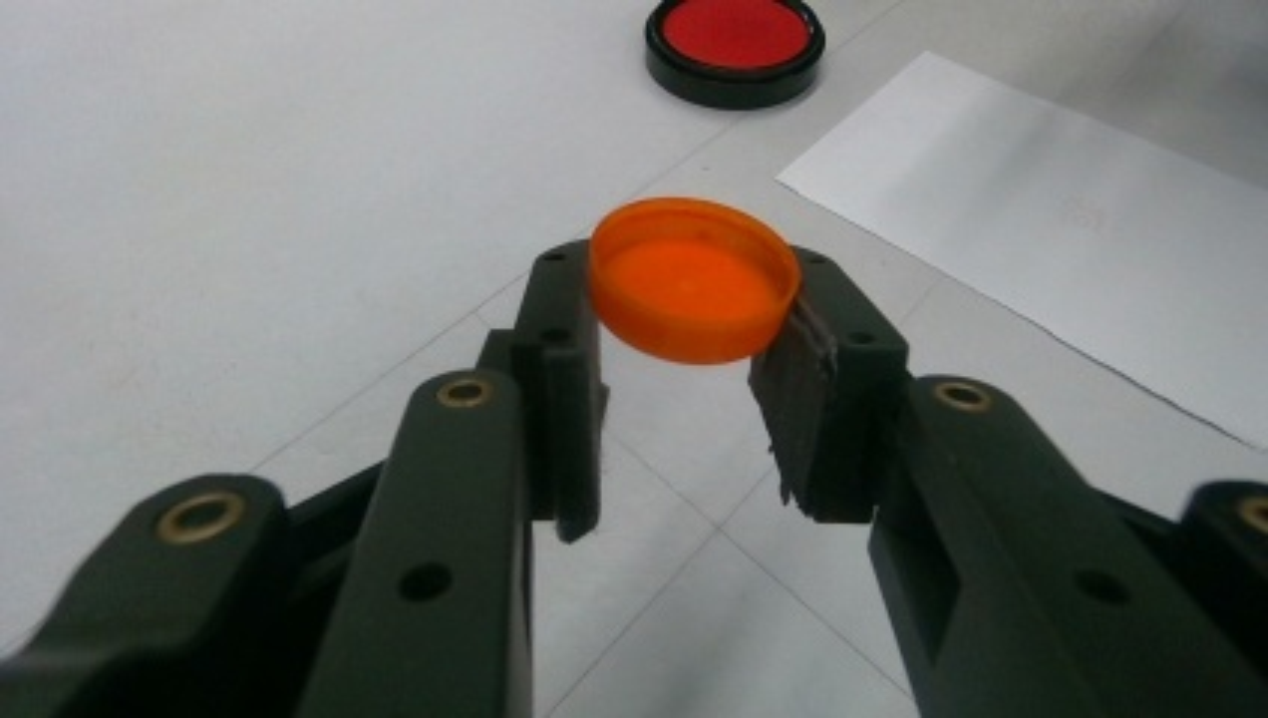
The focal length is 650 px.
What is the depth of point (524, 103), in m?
0.240
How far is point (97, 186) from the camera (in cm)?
21.3
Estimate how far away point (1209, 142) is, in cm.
22.7
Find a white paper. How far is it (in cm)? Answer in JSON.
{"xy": [1075, 219], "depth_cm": 20.6}
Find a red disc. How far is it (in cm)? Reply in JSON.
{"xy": [734, 34], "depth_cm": 24.4}
